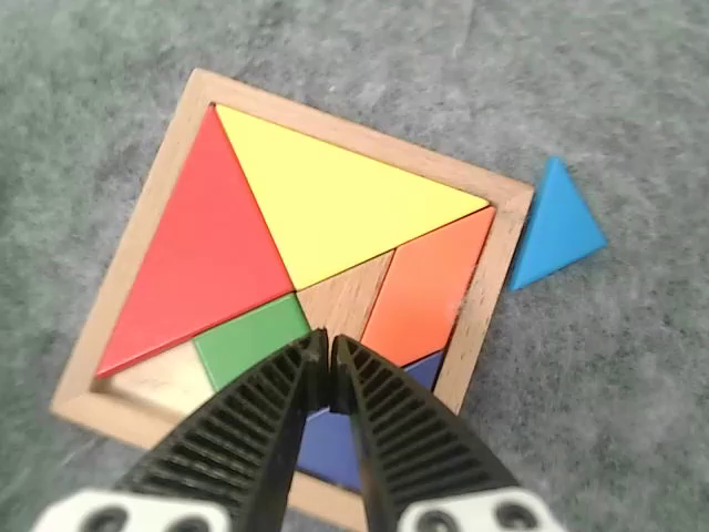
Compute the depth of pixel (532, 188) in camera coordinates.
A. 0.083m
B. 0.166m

B.

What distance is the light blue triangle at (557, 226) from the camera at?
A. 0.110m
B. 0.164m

B.

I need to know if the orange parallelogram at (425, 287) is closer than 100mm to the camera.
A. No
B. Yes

A.

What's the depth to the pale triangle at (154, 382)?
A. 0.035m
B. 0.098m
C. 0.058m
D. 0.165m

D.

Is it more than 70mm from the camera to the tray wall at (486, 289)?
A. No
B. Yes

B.

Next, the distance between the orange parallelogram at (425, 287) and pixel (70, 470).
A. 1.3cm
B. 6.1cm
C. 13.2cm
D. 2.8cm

C.

